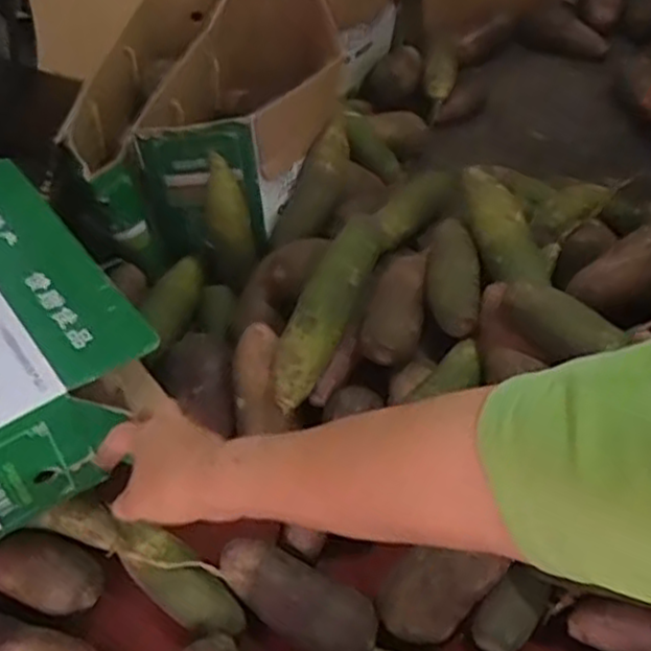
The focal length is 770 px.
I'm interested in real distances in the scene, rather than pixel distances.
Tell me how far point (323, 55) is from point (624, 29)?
2.402 feet

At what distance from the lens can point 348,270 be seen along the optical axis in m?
0.843

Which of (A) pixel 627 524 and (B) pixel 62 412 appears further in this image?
(B) pixel 62 412

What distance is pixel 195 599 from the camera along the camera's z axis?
74.1 centimetres

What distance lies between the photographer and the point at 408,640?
0.732 meters

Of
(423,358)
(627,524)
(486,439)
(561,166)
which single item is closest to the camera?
(627,524)

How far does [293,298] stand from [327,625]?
35.8cm

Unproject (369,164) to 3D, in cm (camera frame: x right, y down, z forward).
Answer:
(6.5, -23.9, 114.3)

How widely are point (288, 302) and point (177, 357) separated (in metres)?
0.142

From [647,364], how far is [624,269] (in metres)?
0.517

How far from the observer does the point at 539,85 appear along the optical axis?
1314mm

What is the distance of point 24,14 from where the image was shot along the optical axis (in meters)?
0.961

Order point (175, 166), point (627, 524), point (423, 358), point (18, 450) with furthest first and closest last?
1. point (175, 166)
2. point (423, 358)
3. point (18, 450)
4. point (627, 524)

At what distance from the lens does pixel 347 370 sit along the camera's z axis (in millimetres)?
864

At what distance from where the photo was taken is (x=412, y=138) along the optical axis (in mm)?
1235

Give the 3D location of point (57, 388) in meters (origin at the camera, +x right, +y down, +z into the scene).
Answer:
(-0.225, 0.053, 0.653)

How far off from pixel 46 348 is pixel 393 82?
0.845 metres

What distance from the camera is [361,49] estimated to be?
1.266 meters

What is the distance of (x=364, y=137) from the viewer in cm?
114.5

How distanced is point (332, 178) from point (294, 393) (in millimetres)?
316

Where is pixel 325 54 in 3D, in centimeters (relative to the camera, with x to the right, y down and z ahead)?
(0.0, -39.9, 113.1)

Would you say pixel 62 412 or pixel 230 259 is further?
pixel 230 259

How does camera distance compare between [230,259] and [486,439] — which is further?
[230,259]
